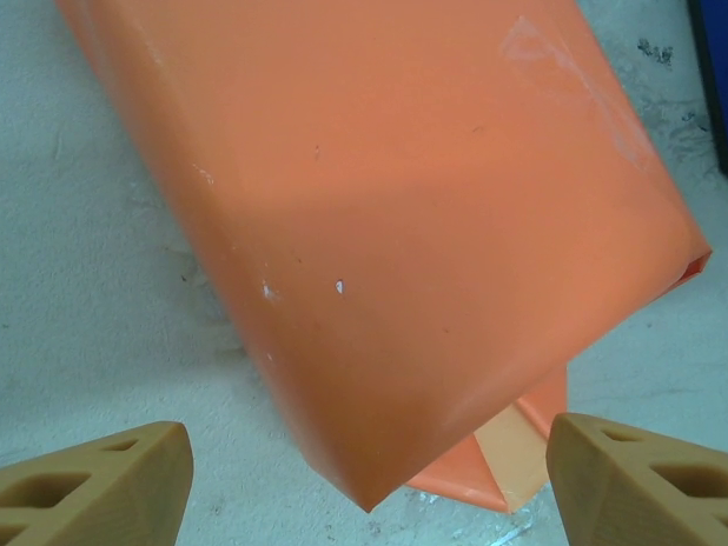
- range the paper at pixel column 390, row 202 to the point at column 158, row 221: 9.7 centimeters.
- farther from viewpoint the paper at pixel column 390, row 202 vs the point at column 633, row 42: The point at column 633, row 42.
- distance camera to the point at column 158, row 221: 17.0 centimeters.
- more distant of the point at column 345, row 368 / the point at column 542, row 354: The point at column 542, row 354.
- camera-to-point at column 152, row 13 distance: 11.2 centimeters.
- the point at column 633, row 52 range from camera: 28.2 centimeters.
